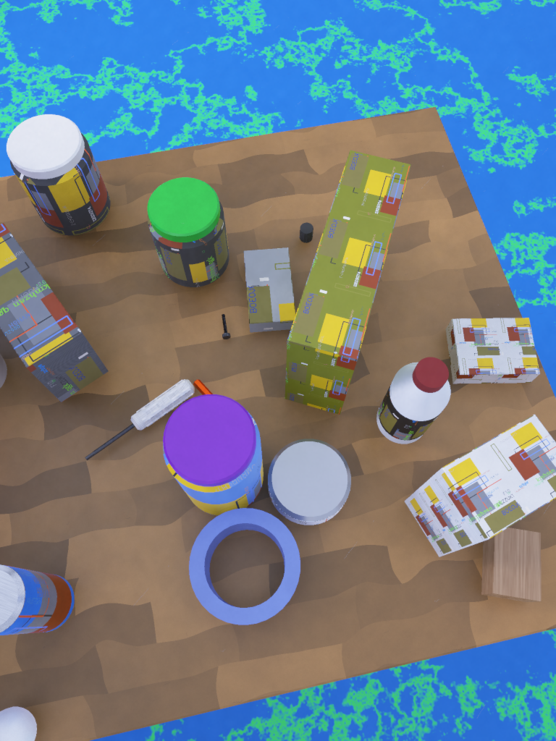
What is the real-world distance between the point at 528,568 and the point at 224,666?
0.31m

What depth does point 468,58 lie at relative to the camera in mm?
1880

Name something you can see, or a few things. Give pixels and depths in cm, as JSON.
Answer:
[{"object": "jar", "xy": [214, 453], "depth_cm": 49.4}]

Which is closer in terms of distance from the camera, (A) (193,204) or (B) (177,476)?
(B) (177,476)

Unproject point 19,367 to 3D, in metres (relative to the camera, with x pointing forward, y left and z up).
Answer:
(0.688, 0.297, 0.004)

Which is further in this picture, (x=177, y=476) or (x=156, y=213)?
(x=156, y=213)

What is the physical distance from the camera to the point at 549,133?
1.76m

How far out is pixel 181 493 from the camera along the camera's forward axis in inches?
24.95

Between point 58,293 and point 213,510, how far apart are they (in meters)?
0.34

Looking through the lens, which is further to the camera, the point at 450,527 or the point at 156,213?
the point at 156,213

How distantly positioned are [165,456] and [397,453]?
26.6 cm

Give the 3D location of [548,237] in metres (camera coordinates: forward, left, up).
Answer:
(1.625, -0.735, 0.361)

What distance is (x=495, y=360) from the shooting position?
0.66 metres

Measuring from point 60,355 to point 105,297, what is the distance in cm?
14.5

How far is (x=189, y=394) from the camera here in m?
0.66

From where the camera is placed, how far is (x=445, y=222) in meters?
0.77

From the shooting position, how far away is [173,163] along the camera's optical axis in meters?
0.80

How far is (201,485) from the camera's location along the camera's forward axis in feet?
1.61
